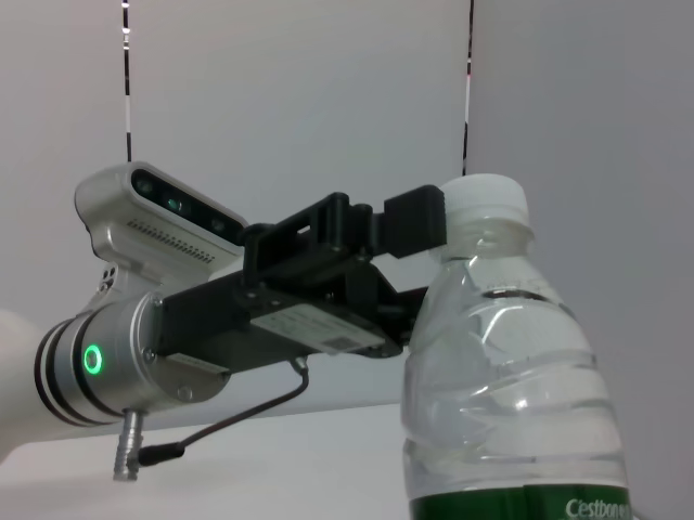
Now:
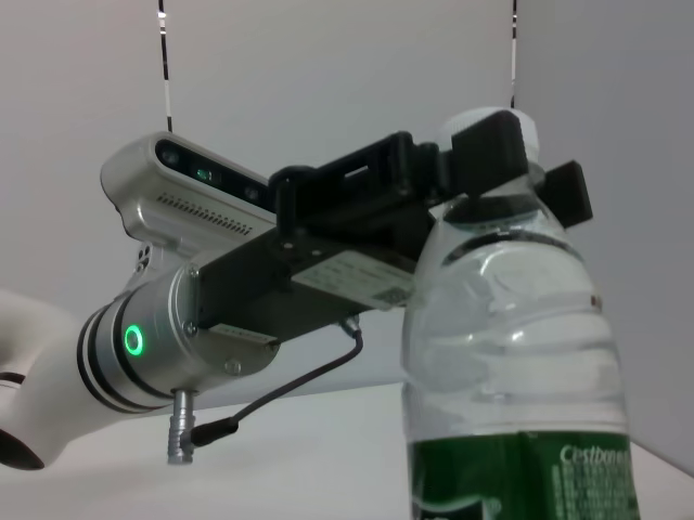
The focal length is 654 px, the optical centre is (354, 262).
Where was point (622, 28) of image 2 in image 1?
[569, 73]
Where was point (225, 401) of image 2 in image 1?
[172, 423]
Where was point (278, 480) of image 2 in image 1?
[223, 500]
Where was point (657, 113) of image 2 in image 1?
[599, 154]
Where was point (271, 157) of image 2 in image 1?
[230, 178]
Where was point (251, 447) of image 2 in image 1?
[197, 467]
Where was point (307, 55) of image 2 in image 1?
[269, 81]
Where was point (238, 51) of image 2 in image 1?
[201, 73]
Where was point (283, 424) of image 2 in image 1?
[231, 444]
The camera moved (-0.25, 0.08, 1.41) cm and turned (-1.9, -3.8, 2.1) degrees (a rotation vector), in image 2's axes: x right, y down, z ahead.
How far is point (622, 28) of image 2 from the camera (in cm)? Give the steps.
In image 1: (569, 73)
Lens distortion: small
Corrected for the turn = (569, 73) rotated by (1.9, 3.8, -2.1) degrees = (613, 35)
Shift in x = 613 - 622 = -9 px, too small to triangulate
Estimated depth ≈ 61.0 cm
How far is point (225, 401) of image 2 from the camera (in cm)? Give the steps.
In image 1: (172, 423)
Lens distortion: small
Corrected for the turn = (172, 423) rotated by (1.9, 3.8, -2.1) degrees = (225, 403)
Shift in y = 403 - 401 = 2 px, too small to triangulate
Estimated depth ≈ 76.9 cm
